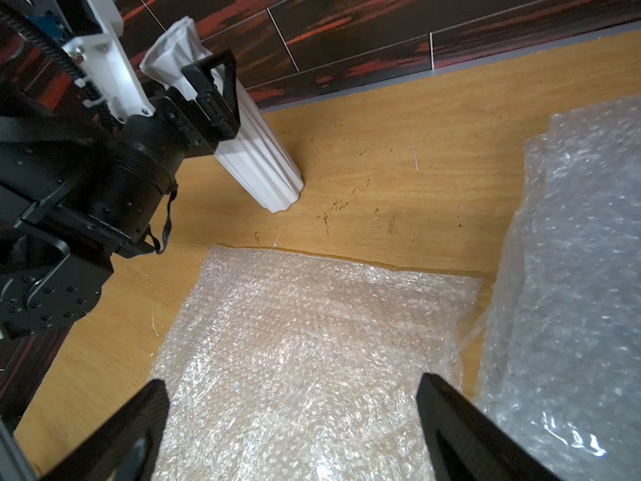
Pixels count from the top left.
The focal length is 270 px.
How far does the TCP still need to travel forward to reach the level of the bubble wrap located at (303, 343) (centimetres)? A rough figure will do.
17 cm.
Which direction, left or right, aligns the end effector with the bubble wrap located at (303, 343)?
Right.
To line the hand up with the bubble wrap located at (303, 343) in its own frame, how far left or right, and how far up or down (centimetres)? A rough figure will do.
2 cm right and 16 cm down.
